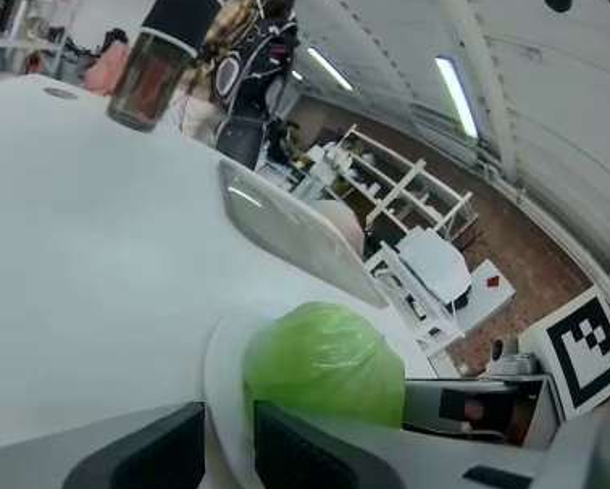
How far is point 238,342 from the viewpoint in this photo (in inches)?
5.59

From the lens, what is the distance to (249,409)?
0.110 m

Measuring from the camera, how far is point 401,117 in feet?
15.204

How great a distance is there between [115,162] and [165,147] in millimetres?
134

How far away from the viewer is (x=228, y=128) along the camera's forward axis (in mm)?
1066

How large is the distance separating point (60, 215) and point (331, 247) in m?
0.458

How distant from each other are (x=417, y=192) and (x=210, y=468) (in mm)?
4481

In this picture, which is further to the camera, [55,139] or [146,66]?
[146,66]

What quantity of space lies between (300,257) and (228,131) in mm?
973

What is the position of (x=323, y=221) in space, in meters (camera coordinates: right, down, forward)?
(0.047, -0.057, 0.634)

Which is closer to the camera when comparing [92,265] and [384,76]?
[92,265]

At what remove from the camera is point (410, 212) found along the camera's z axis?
13.543 ft

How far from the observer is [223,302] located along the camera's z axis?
0.168 m

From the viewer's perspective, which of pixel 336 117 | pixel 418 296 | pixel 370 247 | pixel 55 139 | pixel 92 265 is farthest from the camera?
pixel 336 117

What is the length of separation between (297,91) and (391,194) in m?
4.059

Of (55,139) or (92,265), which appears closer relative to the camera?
(92,265)

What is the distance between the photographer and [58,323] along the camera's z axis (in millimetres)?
70

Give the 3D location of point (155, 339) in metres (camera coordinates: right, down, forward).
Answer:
(-0.077, 0.050, 0.106)

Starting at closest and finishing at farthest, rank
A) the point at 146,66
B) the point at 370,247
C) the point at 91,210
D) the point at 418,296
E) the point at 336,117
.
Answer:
the point at 91,210
the point at 146,66
the point at 418,296
the point at 370,247
the point at 336,117

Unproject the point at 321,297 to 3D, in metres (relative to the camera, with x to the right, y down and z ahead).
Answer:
(0.022, 0.064, 0.300)

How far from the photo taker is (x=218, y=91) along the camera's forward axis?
0.939 metres

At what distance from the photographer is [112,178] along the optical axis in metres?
0.178
